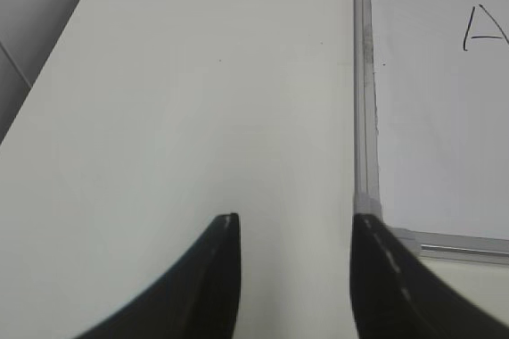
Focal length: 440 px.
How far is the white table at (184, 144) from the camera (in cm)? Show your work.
Real size ≈ 33.0 cm
Edge pixels: (3, 144), (352, 144)
Size in the image = 352 - 3 = 349 px
Depth = focal length · real size / size in the image = 440 · 33.0 / 349 = 41.6 cm
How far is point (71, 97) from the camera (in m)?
0.452
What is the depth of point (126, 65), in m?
0.480
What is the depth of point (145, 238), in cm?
35.9
